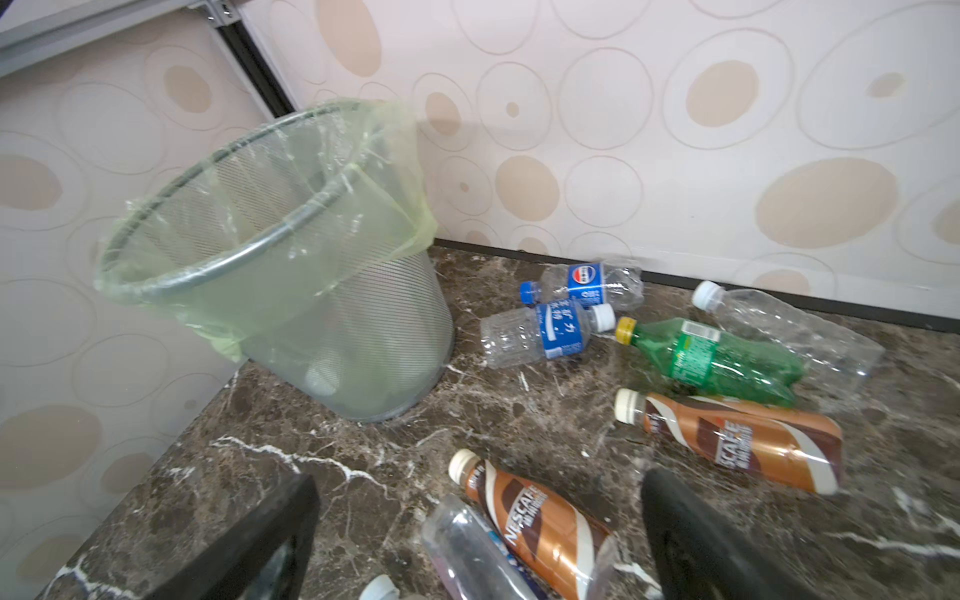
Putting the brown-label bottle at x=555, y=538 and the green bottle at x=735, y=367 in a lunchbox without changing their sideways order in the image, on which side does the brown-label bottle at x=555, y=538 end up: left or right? left
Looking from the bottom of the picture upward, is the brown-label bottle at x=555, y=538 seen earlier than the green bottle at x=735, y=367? yes
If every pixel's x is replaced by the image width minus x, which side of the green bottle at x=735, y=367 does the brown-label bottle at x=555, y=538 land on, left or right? right
